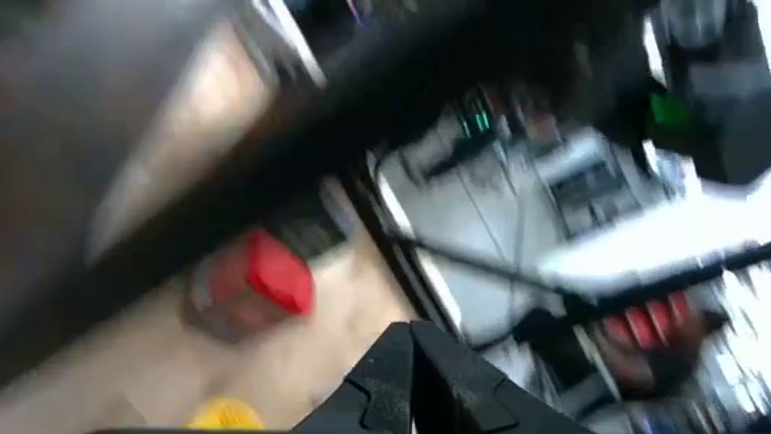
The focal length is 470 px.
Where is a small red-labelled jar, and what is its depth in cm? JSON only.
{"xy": [251, 285], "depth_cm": 32.7}
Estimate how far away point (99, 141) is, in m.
0.221
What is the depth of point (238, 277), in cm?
33.2
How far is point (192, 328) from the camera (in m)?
0.365
